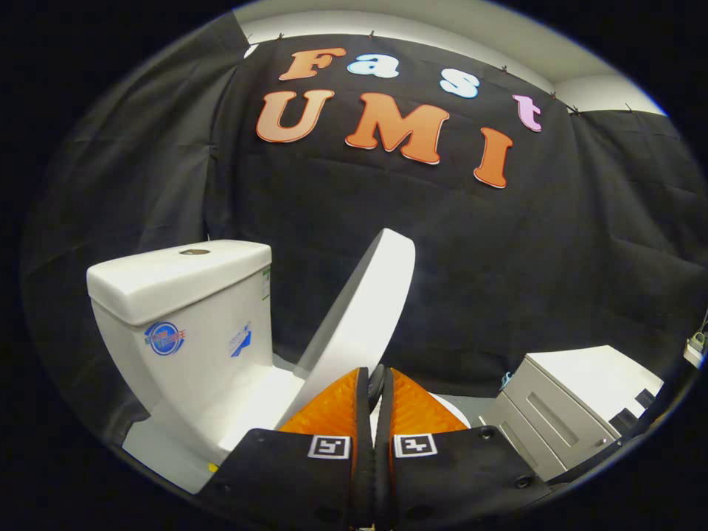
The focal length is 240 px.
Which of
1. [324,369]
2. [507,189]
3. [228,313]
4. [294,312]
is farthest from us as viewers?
[294,312]

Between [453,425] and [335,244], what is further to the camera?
[335,244]

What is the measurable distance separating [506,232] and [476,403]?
100.6 centimetres

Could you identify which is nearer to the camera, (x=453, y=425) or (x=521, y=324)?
(x=453, y=425)

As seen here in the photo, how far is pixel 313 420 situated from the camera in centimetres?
8.2

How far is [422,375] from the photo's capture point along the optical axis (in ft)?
3.588

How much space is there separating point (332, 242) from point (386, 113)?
739mm

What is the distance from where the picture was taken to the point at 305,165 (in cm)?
95.9

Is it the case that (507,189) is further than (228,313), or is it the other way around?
(507,189)

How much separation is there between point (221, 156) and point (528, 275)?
167.4cm

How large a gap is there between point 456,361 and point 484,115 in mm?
1466

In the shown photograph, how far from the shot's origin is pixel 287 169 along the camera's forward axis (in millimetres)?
970

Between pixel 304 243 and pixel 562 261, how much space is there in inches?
52.02

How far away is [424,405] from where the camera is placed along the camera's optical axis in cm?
9.0

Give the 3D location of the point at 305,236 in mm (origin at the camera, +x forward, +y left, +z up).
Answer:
(1033, 215, 148)

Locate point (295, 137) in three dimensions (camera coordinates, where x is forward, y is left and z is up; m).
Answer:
(0.929, 0.286, 0.682)

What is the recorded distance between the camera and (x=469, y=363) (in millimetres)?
1041

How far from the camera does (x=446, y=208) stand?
928 millimetres

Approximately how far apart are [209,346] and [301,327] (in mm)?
889

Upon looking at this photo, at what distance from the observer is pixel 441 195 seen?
92.0cm

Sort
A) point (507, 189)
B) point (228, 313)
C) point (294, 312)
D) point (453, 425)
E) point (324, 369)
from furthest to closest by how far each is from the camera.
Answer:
point (294, 312), point (507, 189), point (228, 313), point (324, 369), point (453, 425)

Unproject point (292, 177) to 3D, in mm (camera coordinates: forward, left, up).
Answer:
(977, 283, 453)

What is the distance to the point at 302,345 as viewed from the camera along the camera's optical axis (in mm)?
1184
